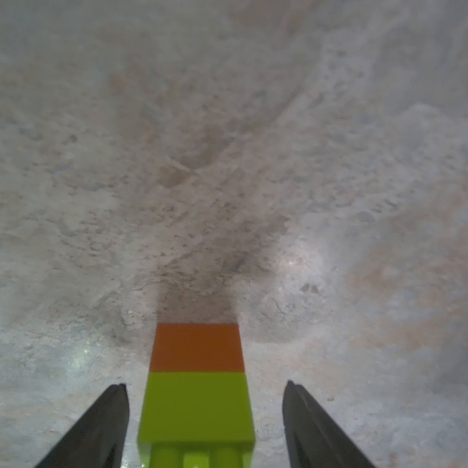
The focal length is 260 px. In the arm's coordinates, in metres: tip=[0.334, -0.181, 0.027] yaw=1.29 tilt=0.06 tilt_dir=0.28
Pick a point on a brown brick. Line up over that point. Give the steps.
Brown brick: at (197, 348)
Going straight down, the gripper lands at: (205, 362)
Gap right in the image ≈ -0.003 m
Gap up in the image ≈ 0.019 m
Image right, in the arm's axes = (cos(yaw), sin(yaw)) = (cos(1.29), sin(1.29)) = (0.277, 0.961)
Image up, in the arm's axes = (-sin(yaw), cos(yaw)) = (-0.961, 0.277)
Move = gap right · image right + gap up · image up = -0.003 · (0.277, 0.961) + 0.019 · (-0.961, 0.277) = (-0.019, 0.002) m
Goal = tip + move = (0.334, -0.181) + (-0.019, 0.002) = (0.315, -0.179) m
Length of the move = √((-0.019)² + 0.002²) = 0.019 m
Lined up to begin with (within 0.02 m)? 0.019 < 0.02, so yes
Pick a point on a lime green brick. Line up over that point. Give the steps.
Lime green brick: at (195, 405)
Going straight down, the gripper lands at: (205, 362)
Gap right in the image ≈ -0.003 m
Gap up in the image ≈ 0.016 m (as if seen from straight overhead; perspective puts the point's pixel below the landing spot)
Image right, in the arm's axes = (cos(yaw), sin(yaw)) = (cos(1.29), sin(1.29)) = (0.277, 0.961)
Image up, in the arm's axes = (-sin(yaw), cos(yaw)) = (-0.961, 0.277)
Move = gap right · image right + gap up · image up = -0.003 · (0.277, 0.961) + 0.016 · (-0.961, 0.277) = (-0.016, 0.002) m
Goal = tip + move = (0.334, -0.181) + (-0.016, 0.002) = (0.318, -0.179) m
Length of the move = √((-0.016)² + 0.002²) = 0.016 m
Lined up to begin with (within 0.02 m)? 0.016 < 0.02, so yes
